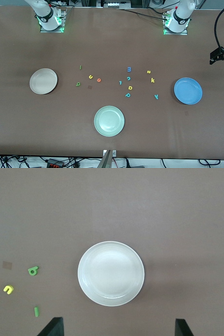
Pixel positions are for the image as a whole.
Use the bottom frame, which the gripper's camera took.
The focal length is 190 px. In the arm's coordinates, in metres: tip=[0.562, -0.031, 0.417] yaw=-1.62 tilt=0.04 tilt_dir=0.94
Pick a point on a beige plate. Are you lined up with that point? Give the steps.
Beige plate: pixel (110, 273)
Spot straight below the gripper: (133, 260)
Gap right in the picture ≈ -0.071 m
Gap up in the picture ≈ -0.041 m
Picture right, in the arm's axes = (cos(yaw), sin(yaw)) = (cos(-1.62), sin(-1.62)) = (-0.049, -0.999)
Picture up, in the arm's axes = (-sin(yaw), cos(yaw)) = (0.999, -0.049)
Move = gap right · picture right + gap up · picture up = -0.071 · (-0.049, -0.999) + (-0.041) · (0.999, -0.049) = (-0.037, 0.073) m
Goal = tip + move = (0.562, -0.031) + (-0.037, 0.073) = (0.525, 0.042) m
Length of the move = √((-0.037)² + 0.073²) = 0.082 m
Lined up (within 0.02 m)? 0.082 ≥ 0.02, so no
